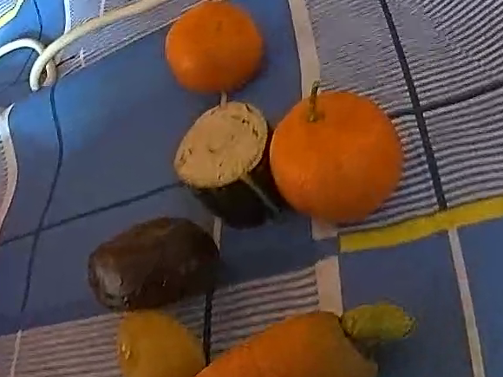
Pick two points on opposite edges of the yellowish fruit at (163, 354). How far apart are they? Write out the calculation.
Real size ≈ 2.5 cm
Edge pixels: (117, 354), (203, 354)
Size in the image = 203 - 117 = 86 px
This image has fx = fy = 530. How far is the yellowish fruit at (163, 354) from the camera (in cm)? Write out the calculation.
Depth = focal length * real size / size in the image = 530 * 2.5 / 86 = 15.4 cm
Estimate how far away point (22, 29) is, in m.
0.370
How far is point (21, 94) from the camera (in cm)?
30.1
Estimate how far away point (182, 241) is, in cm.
15.5
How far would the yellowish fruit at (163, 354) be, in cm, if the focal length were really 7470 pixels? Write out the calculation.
Depth = focal length * real size / size in the image = 7470 * 2.5 / 86 = 217.2 cm
